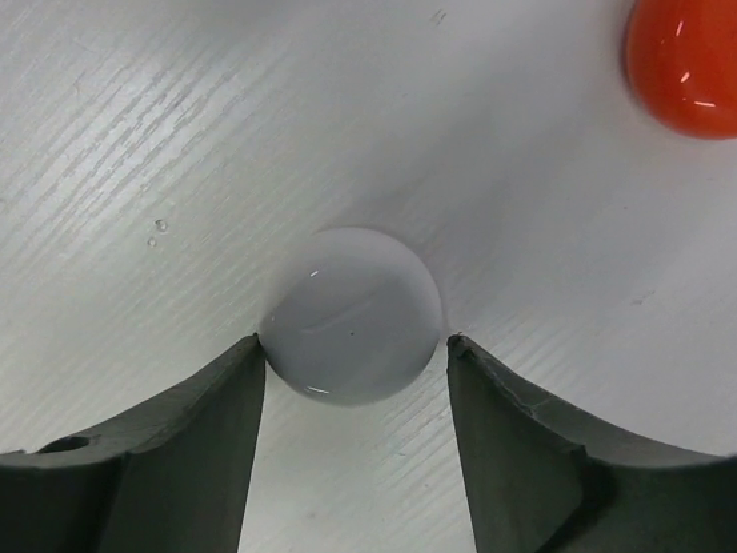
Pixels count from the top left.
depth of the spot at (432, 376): 15.8 centimetres.
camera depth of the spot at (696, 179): 14.7 centimetres.
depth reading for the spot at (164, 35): 12.7 centimetres.
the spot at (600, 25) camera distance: 13.4 centimetres.
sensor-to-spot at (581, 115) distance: 13.9 centimetres.
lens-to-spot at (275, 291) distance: 14.4 centimetres.
